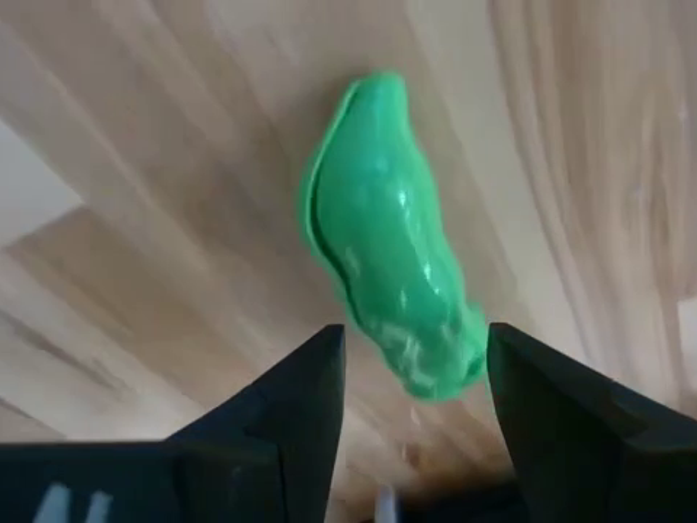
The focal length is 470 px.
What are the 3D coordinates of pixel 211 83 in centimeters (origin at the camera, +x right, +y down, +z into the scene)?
(-2.9, -3.8, 10.3)

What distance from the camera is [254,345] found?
16.0cm

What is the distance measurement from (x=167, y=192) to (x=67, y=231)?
0.100 feet

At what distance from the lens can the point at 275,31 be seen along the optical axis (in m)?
0.10

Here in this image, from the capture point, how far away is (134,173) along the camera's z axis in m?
0.12

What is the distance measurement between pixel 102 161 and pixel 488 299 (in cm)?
11.6

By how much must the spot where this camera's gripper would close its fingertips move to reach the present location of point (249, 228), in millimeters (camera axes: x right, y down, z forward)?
(-44, -28, 21)

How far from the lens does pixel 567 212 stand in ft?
0.43

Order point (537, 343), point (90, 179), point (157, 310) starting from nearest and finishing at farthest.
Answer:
point (537, 343), point (90, 179), point (157, 310)

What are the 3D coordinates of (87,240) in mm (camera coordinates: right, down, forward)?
(-69, -6, 129)

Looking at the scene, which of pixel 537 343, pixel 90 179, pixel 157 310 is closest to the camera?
pixel 537 343

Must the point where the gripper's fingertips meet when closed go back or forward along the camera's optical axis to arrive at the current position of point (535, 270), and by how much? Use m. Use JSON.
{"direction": "forward", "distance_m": 0.036}

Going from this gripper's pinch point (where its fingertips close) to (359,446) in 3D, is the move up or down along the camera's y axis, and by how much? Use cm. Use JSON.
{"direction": "down", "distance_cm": 6.2}

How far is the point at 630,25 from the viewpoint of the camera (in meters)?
0.10

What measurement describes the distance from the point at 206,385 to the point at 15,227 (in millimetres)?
80

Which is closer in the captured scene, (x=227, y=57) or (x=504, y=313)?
(x=227, y=57)

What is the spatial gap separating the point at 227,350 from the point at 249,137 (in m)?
0.08

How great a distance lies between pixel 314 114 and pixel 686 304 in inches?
5.71

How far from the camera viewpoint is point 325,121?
0.11 meters

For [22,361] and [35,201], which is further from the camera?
[22,361]

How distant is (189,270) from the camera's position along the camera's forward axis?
13.8 centimetres

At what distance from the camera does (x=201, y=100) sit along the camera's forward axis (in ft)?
0.35

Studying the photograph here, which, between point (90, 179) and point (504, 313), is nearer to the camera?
point (90, 179)

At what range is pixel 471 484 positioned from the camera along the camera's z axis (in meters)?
0.23

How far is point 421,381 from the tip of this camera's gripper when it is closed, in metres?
0.02

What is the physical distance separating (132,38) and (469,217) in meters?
0.09

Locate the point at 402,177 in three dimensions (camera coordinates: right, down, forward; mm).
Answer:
(11, -17, 97)
